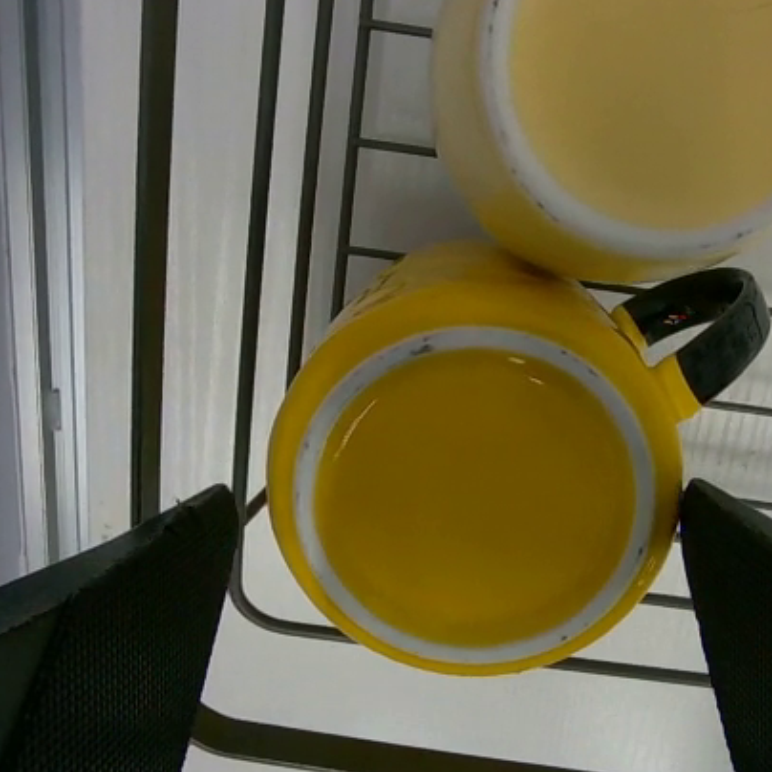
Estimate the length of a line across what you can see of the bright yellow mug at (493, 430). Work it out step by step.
Physical size ~ 7.5 cm
Opposite edges: (316, 349), (675, 514)
Size in the image = sqrt((675 - 316)**2 + (514 - 349)**2) = 395 px
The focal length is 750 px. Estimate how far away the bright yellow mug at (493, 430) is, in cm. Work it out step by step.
Depth = focal length * physical size / size in the image = 750 * 7.5 / 395 = 14.2 cm
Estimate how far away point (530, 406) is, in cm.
13.7
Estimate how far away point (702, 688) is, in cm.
28.3
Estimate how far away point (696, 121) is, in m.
0.11
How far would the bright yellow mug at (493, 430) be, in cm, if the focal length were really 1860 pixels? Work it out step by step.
Depth = focal length * physical size / size in the image = 1860 * 7.5 / 395 = 35.3 cm
